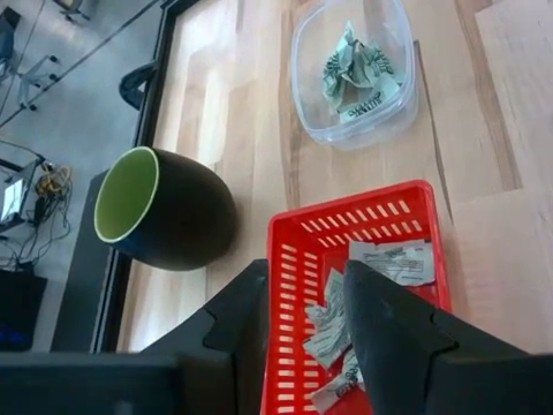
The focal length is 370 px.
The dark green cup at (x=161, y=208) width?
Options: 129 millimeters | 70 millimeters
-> 129 millimeters
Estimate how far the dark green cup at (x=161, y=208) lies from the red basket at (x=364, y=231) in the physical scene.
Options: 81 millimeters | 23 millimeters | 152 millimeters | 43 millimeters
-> 152 millimeters
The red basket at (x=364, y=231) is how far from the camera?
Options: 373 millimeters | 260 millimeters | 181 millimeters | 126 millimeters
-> 260 millimeters
